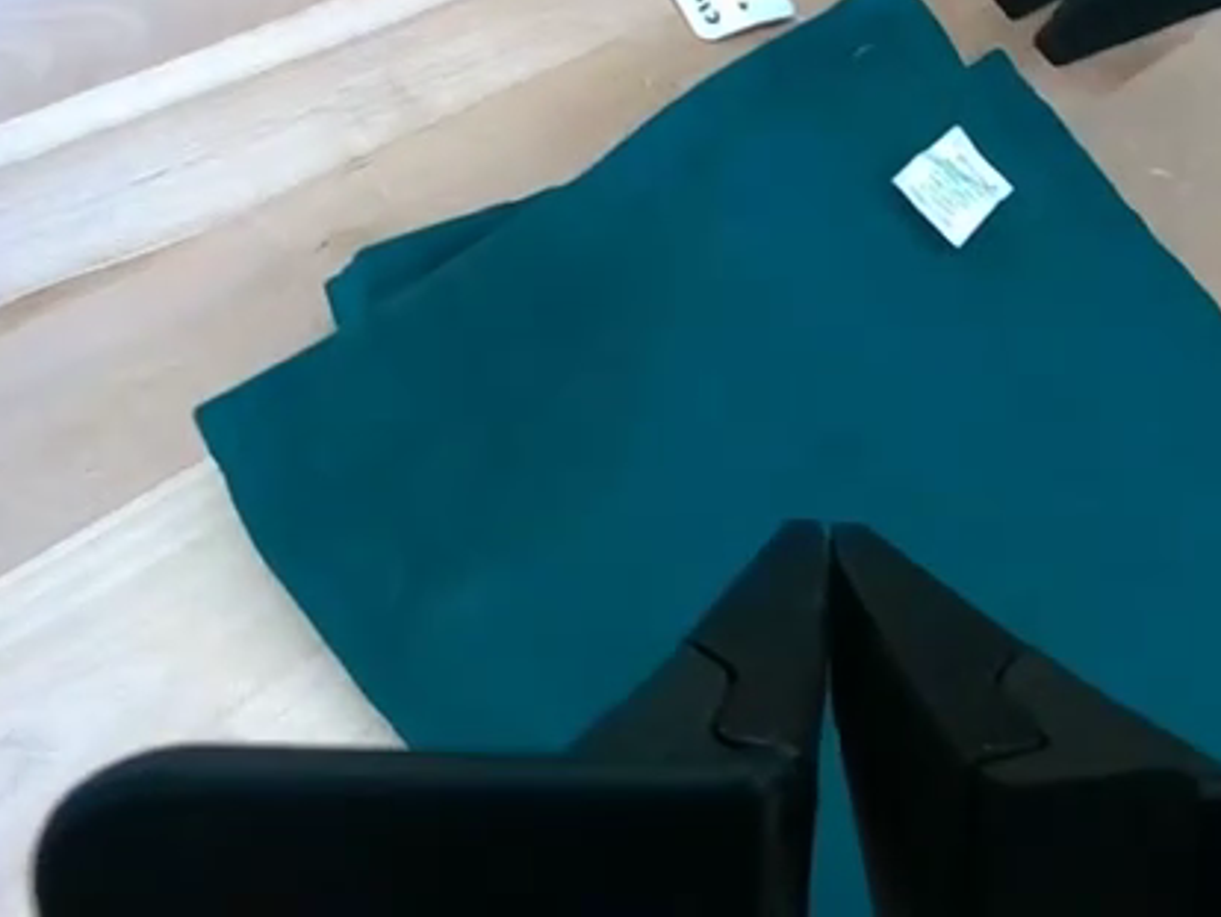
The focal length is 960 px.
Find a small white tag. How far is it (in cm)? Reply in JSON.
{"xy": [954, 190], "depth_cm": 28.1}
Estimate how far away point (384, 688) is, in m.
0.189
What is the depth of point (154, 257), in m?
0.212
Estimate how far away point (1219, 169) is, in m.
0.323
